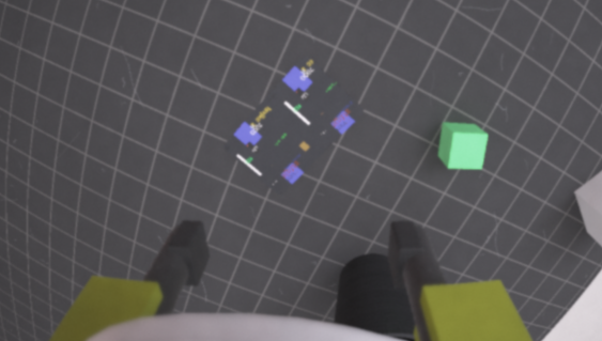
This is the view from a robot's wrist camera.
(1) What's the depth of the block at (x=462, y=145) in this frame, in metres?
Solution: 0.228 metres
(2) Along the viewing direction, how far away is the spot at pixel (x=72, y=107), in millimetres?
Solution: 258 millimetres
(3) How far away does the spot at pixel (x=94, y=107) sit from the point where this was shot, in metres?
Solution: 0.257 metres
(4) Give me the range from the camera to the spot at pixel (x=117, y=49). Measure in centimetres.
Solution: 24.0 centimetres
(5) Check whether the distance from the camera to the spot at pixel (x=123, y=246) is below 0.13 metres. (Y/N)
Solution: N
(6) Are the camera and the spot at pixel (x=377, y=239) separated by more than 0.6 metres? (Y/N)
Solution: N
